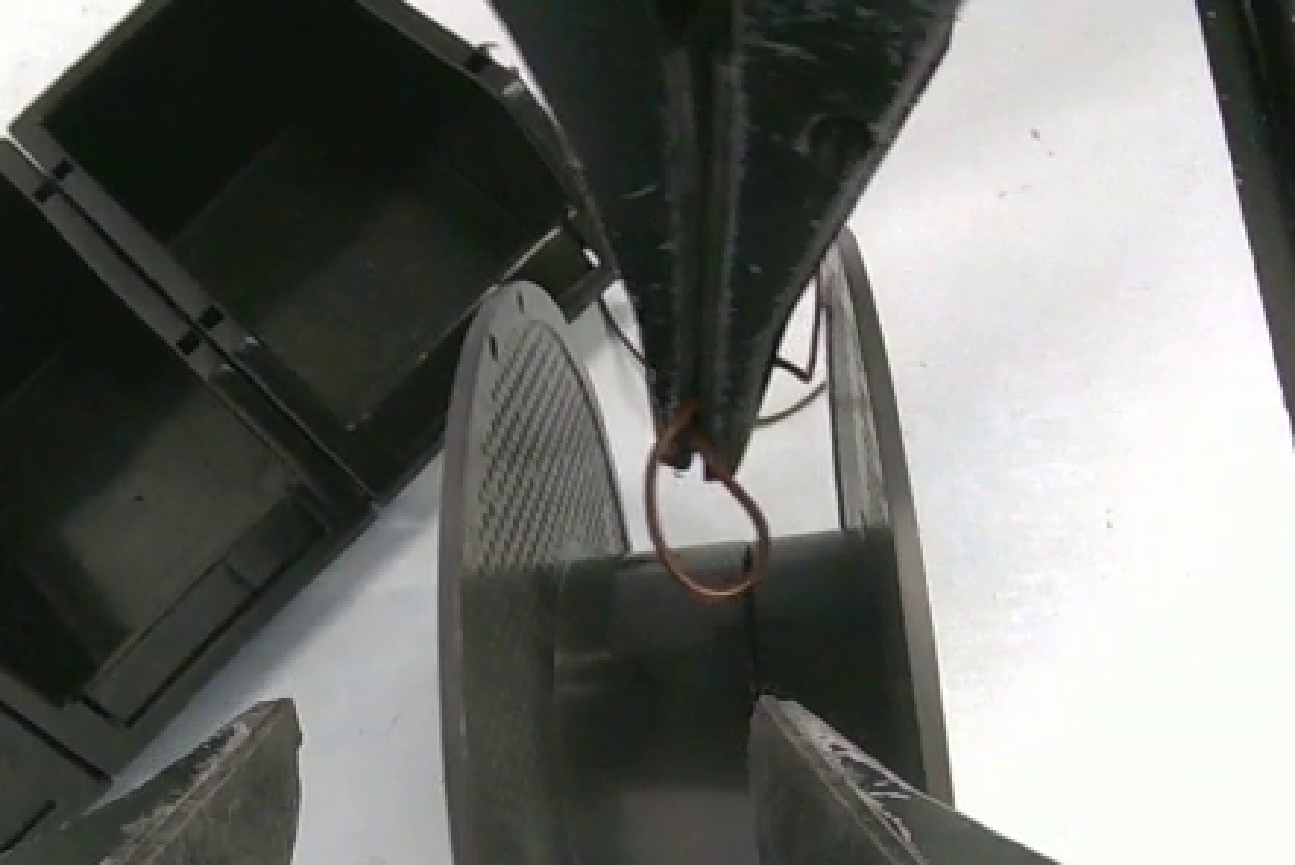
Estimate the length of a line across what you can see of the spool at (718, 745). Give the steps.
True size ≈ 6.6 cm
Endpoints: (448, 785), (941, 713)
Apparent size = √((941 − 448)² + (785 − 713)²) = 498 px
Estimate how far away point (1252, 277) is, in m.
0.349
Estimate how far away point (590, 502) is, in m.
0.270
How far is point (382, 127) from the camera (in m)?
0.435
